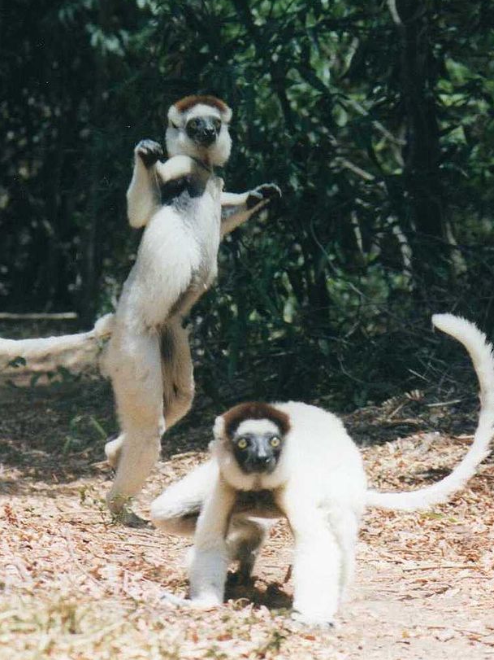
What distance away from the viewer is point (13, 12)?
52.0ft

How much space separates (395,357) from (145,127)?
9.48 ft

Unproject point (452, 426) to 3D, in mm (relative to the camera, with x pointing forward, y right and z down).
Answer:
(8716, 1544, 722)

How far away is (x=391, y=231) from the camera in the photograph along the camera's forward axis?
979 cm

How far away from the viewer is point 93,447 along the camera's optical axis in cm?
956

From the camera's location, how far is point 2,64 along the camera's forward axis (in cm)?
1553

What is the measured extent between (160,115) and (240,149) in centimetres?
100

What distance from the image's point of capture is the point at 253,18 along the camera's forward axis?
385 inches

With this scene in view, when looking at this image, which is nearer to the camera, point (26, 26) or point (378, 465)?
point (378, 465)

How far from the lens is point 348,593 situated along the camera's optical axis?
5.71 metres

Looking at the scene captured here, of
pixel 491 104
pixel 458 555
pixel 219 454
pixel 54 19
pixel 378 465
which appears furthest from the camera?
pixel 54 19

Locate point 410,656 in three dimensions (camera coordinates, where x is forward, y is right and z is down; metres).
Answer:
(4.83, 0.68, 1.36)

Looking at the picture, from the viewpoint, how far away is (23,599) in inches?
182

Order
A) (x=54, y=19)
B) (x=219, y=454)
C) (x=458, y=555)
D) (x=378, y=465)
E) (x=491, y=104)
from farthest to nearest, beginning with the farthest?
(x=54, y=19), (x=491, y=104), (x=378, y=465), (x=458, y=555), (x=219, y=454)

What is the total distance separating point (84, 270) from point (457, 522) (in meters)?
8.15

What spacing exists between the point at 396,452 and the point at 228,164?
2.73 meters

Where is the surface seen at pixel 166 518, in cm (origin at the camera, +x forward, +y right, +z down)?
(561, -39, 92)

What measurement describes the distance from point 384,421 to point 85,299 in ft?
20.1

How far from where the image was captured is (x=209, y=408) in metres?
9.91

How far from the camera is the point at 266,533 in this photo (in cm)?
582

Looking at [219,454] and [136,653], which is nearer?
[136,653]

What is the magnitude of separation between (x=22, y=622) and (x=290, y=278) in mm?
6052

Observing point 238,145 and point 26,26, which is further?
point 26,26
